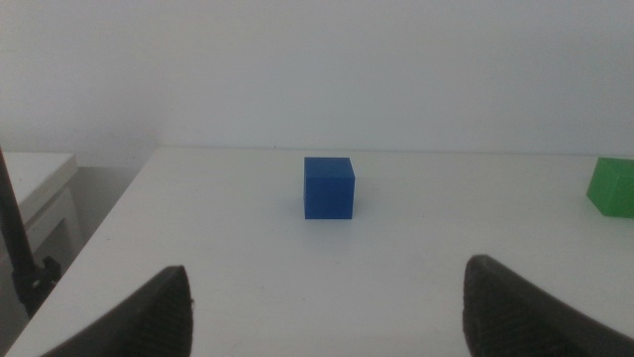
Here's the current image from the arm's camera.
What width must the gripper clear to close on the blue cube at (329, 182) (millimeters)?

About 52 millimeters

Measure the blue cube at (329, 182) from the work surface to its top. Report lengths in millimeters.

About 52 millimeters

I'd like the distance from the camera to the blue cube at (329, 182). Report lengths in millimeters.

About 466 millimeters

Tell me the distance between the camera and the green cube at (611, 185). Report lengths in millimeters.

About 498 millimeters

